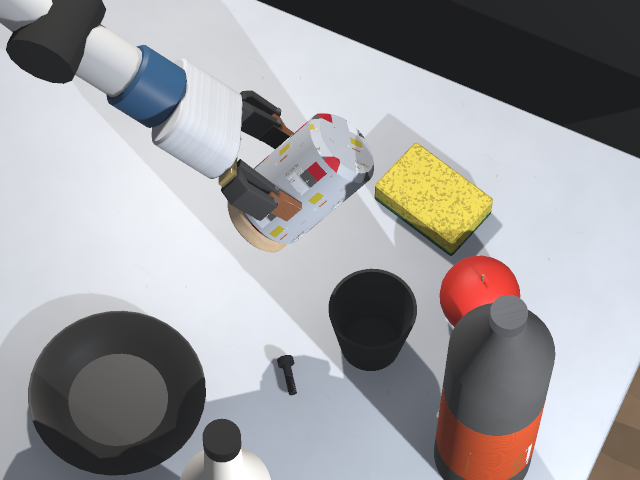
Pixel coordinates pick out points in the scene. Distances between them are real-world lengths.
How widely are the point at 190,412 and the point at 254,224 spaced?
220mm

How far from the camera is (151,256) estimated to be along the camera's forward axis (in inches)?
92.21

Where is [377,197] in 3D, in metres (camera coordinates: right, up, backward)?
(0.054, 0.040, -2.362)

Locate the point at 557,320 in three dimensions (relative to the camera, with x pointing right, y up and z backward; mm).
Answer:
(220, -75, -2318)

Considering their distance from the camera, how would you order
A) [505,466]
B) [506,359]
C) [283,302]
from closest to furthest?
[506,359] < [505,466] < [283,302]

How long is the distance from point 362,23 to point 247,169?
695 mm

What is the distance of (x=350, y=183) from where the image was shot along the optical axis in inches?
82.29

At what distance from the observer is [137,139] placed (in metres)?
2.40

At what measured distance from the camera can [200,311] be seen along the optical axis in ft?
7.61

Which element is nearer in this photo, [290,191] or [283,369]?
[290,191]

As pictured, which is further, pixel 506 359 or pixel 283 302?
pixel 283 302

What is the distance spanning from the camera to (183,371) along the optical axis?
2276 mm

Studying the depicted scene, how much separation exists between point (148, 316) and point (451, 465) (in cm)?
31.5

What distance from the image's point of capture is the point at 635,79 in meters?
2.58

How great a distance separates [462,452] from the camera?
215.7 centimetres

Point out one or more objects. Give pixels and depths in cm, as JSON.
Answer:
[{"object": "bolt", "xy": [288, 373], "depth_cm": 227.9}, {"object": "jar", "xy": [309, 178], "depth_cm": 209.0}]

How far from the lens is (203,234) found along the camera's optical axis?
92.63 inches

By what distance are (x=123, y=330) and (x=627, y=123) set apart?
660 mm
